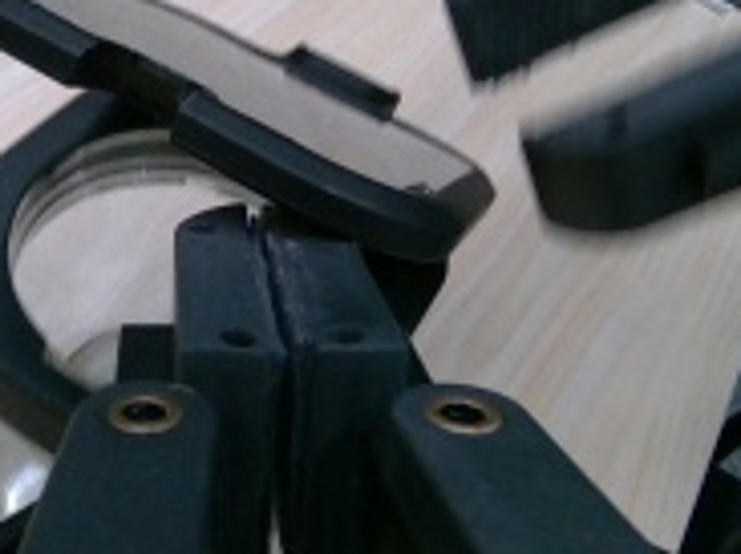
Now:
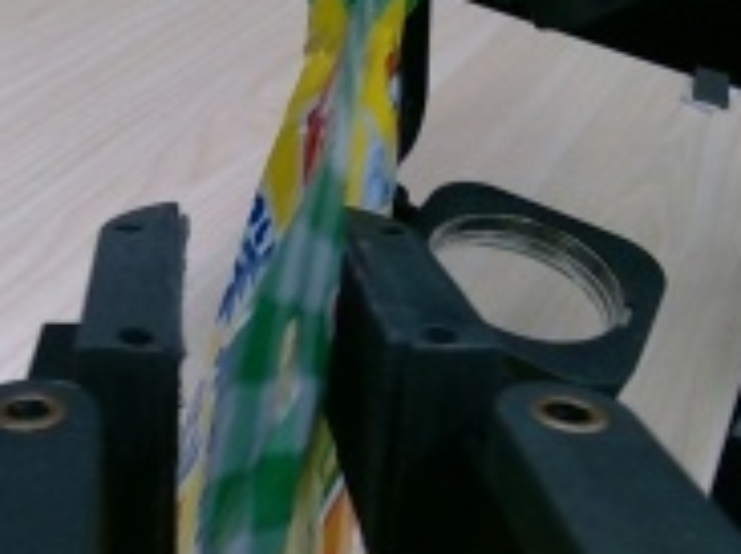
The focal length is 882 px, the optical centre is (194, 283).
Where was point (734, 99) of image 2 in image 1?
out of view
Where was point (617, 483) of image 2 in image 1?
on the gripper
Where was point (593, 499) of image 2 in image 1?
on the gripper
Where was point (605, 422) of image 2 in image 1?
on the gripper
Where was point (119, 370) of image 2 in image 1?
on the gripper
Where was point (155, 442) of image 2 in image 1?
on the gripper
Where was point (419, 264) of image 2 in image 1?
on the gripper
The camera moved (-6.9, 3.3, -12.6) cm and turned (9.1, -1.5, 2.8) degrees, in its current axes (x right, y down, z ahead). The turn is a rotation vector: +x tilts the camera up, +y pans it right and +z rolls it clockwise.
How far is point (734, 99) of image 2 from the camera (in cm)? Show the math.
Match in image 1: out of view, so can't triangulate
Estimated depth ≈ 52.6 cm
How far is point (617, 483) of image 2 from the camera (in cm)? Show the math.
Match in image 1: it moves with the camera, so can't triangulate
Estimated depth ≈ 6.5 cm
